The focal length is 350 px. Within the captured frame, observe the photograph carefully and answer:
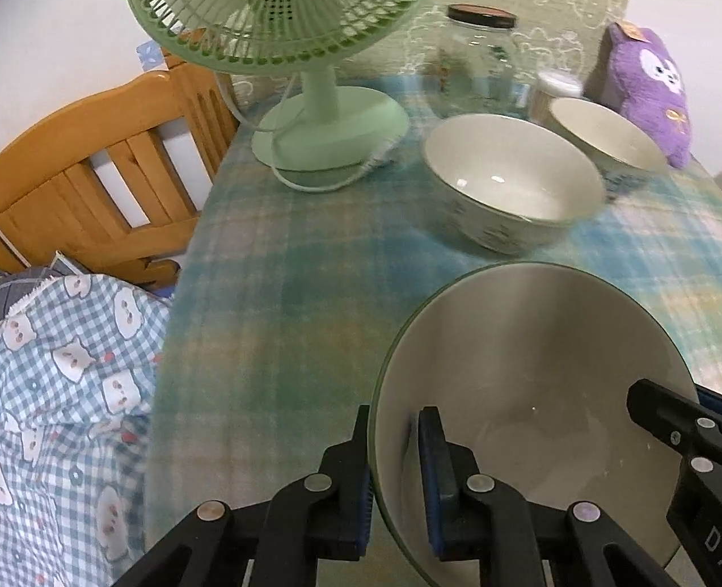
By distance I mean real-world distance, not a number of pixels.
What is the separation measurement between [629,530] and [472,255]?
20.3 centimetres

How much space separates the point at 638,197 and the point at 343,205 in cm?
31.2

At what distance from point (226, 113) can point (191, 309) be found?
12.37 inches

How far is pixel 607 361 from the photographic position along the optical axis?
0.120m

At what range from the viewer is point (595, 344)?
0.123m

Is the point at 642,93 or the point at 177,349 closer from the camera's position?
the point at 177,349

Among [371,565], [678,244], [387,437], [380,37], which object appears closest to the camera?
[387,437]

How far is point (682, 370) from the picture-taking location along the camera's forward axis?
90mm

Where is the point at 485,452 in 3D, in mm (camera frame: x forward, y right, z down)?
(136, 54, 70)

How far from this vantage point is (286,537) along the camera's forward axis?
5.5 cm

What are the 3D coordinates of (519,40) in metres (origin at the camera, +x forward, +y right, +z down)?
(0.351, 0.203, -0.357)

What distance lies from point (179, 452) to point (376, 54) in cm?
48.3

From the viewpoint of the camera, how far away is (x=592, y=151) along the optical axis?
0.217 meters

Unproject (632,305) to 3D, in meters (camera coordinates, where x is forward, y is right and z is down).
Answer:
(0.108, 0.107, 0.002)

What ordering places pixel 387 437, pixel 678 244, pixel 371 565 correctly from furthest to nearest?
1. pixel 678 244
2. pixel 371 565
3. pixel 387 437

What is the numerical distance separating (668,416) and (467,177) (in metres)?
0.202

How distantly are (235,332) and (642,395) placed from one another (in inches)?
9.15

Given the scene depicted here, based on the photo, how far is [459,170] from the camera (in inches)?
9.09

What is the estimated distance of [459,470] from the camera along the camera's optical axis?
0.253 feet

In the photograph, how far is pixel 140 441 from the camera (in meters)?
0.374

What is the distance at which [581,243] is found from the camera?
0.245m

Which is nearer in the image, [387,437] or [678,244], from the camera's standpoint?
[387,437]
